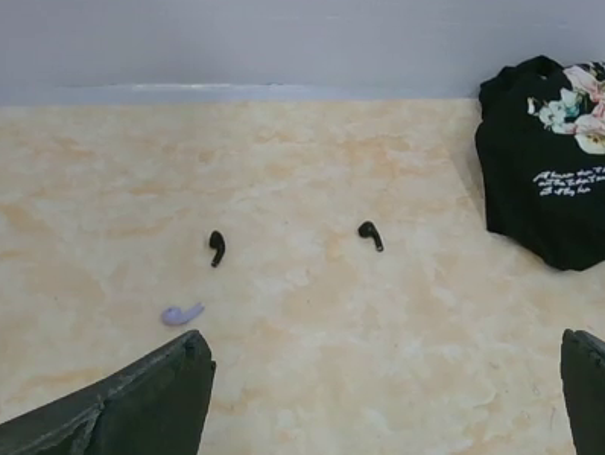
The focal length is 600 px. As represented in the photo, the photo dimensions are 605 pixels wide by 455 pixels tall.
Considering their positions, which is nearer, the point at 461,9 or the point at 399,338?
the point at 399,338

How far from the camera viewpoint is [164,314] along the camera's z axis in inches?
19.02

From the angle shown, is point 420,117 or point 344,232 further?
point 420,117

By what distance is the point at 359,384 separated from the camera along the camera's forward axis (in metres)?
0.45

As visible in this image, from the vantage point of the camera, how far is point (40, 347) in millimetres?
462

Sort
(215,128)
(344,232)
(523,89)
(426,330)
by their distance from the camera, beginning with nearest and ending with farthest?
1. (426,330)
2. (344,232)
3. (523,89)
4. (215,128)

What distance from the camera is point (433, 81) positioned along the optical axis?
718mm

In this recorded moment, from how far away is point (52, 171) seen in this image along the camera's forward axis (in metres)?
0.59

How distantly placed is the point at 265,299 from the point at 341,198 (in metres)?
0.14

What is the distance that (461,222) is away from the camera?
573 mm

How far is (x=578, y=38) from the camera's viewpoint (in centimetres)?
69.3

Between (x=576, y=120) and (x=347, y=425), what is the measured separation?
1.330 feet

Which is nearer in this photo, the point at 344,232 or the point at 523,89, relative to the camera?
the point at 344,232

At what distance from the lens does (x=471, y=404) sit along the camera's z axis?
0.44 meters

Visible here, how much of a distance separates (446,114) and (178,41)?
0.997ft

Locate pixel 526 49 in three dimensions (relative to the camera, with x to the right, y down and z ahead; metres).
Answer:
(0.268, -0.214, 0.697)

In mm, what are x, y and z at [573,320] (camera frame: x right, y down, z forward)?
(241, 82, 498)

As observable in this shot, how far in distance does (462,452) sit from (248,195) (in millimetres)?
307

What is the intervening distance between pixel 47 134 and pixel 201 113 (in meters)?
0.15

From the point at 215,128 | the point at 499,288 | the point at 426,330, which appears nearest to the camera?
the point at 426,330

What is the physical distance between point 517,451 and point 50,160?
1.617 feet

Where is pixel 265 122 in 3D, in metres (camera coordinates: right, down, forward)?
(-0.038, -0.112, 0.659)

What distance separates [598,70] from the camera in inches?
25.70
